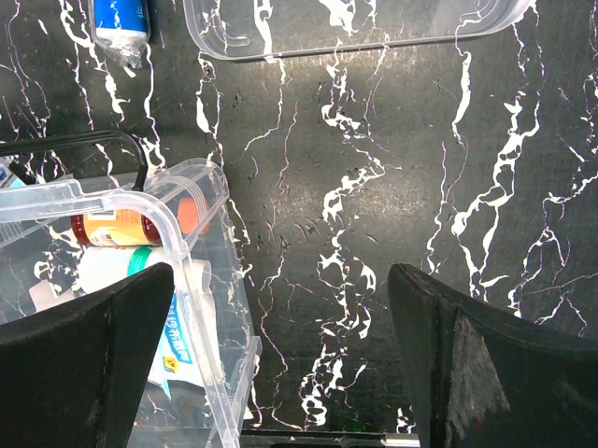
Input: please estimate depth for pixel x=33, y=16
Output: 27 centimetres.
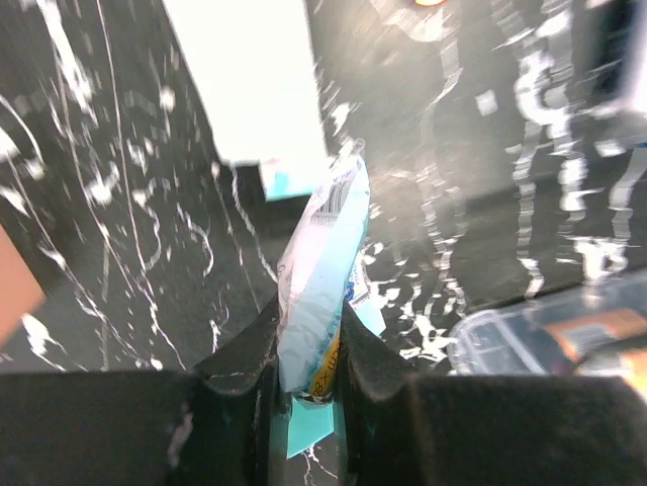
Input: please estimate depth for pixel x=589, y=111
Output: 18 centimetres.
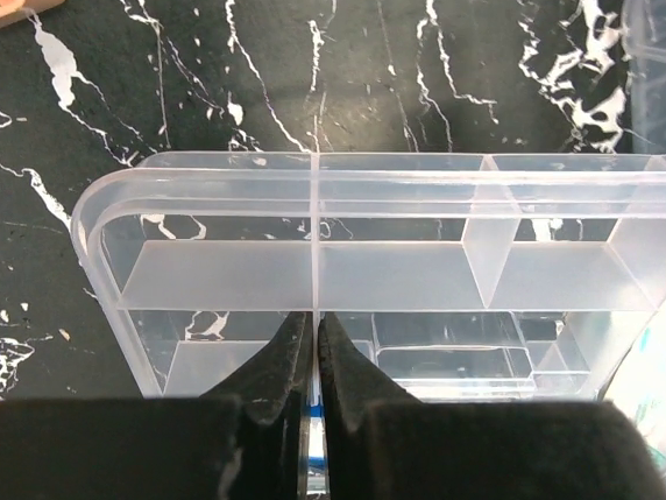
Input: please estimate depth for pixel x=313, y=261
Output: 14 centimetres.
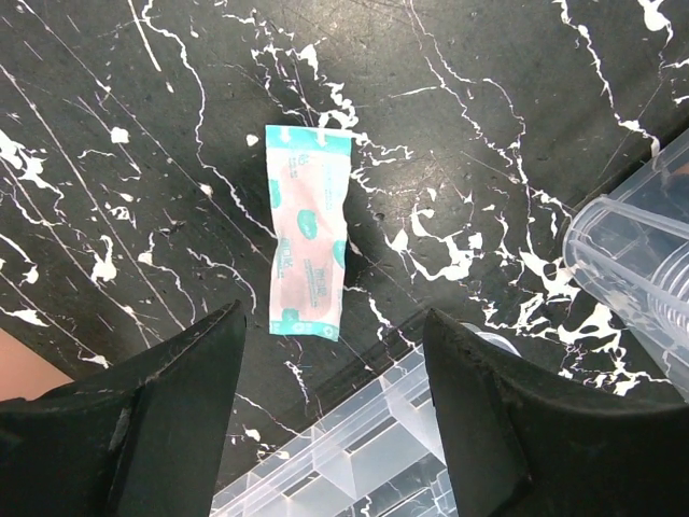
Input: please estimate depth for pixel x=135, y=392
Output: 7 centimetres.
